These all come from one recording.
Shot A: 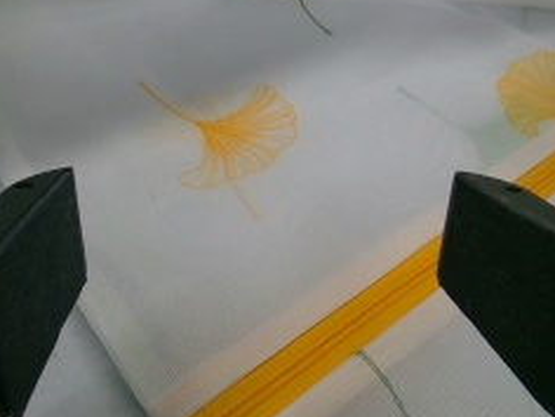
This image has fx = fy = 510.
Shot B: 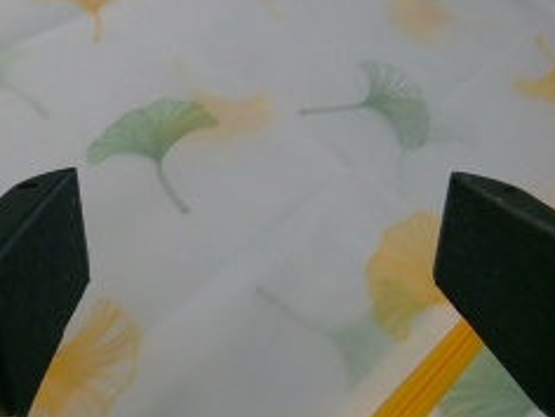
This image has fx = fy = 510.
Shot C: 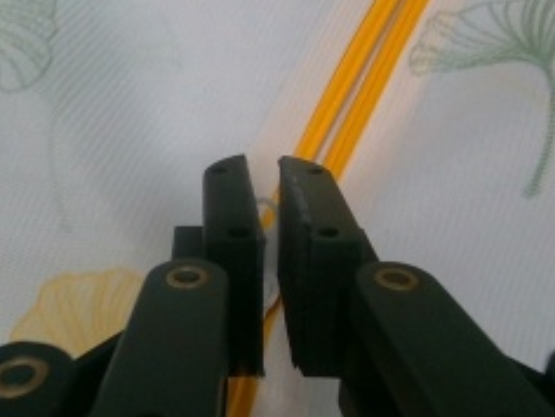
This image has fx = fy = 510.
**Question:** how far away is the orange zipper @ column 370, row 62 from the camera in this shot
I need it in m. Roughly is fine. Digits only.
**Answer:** 0.13

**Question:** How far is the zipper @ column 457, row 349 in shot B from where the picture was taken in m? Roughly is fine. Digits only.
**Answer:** 0.17

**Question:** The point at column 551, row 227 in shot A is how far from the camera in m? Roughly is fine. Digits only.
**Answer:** 0.08

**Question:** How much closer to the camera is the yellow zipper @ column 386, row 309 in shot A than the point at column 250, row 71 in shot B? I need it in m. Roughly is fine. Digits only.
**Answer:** 0.10

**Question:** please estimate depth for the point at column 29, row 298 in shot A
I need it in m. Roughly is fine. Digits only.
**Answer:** 0.08

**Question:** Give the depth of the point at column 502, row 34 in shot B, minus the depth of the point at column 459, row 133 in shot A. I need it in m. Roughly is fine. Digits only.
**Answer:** 0.10

